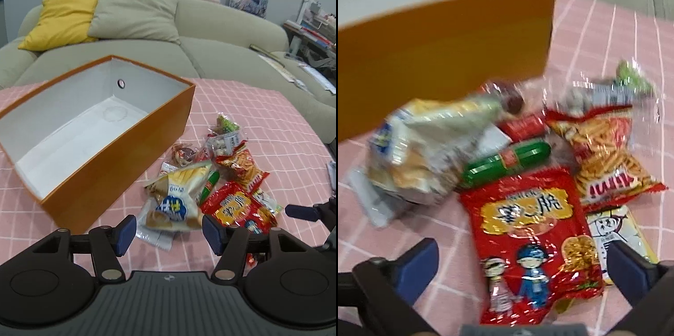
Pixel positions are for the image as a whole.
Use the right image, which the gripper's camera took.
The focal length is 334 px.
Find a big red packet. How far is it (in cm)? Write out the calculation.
Pixel: (529, 239)
Edges: (478, 258), (589, 237)
Apparent size = sqrt((589 - 478)^2 + (258 - 237)^2) = 113 px
Physical size: about 7.4 cm
Distance = focal length * physical size / apparent size = 334 * 7.4 / 113 = 21.9 cm
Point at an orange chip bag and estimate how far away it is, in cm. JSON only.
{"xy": [599, 151], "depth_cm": 24.5}
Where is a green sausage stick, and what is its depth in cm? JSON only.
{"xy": [506, 162], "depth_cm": 26.8}
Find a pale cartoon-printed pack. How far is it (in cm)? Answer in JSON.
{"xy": [613, 231], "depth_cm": 23.8}
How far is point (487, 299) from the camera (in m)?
0.197
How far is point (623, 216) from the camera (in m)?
0.243
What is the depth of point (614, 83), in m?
0.323
